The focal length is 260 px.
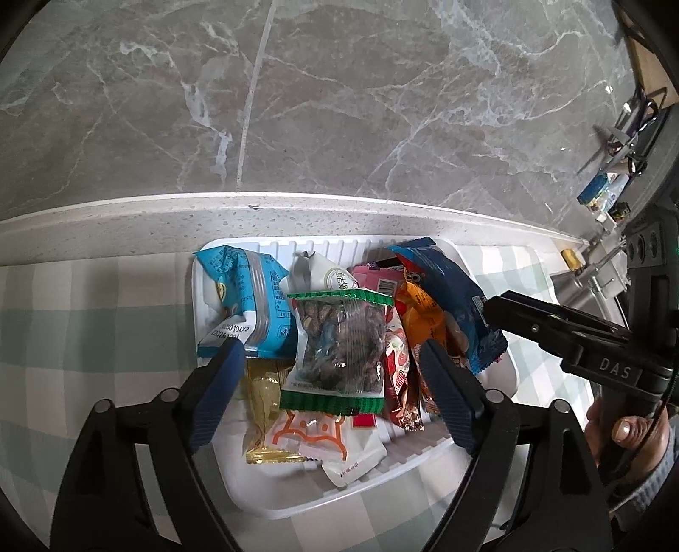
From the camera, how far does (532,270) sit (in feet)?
1.288

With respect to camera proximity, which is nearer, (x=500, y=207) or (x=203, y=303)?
(x=203, y=303)

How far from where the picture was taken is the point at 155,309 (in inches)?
6.77

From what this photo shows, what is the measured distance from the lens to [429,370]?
0.089 meters

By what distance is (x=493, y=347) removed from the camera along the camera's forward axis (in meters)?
0.163

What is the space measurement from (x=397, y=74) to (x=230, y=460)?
10.65 inches

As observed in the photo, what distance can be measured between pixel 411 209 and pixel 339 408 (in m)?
0.204

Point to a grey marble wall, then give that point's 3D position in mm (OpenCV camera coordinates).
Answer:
(339, 94), at (5, -119, 145)

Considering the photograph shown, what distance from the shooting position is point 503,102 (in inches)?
6.43

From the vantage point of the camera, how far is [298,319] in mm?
152

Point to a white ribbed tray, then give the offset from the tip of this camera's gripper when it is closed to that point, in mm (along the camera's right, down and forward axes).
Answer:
(418, 446), offset (65, 93, 27)

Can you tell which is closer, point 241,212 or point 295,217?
point 241,212

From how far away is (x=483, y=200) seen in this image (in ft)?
0.942

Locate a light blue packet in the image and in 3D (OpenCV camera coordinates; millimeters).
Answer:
[250,292], at (-48, 11, 150)

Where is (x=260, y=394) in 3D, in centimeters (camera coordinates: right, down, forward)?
(-4.5, 7.6, 15.1)

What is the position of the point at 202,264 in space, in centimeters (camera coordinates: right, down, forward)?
(-9.2, -0.7, 17.2)

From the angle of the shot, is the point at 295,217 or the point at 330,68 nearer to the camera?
the point at 330,68

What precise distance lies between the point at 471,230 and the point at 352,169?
20.3 cm

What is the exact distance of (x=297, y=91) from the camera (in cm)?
13.6

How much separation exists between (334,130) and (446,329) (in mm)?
168

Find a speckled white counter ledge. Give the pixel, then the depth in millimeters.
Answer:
(297, 212), 209 millimeters
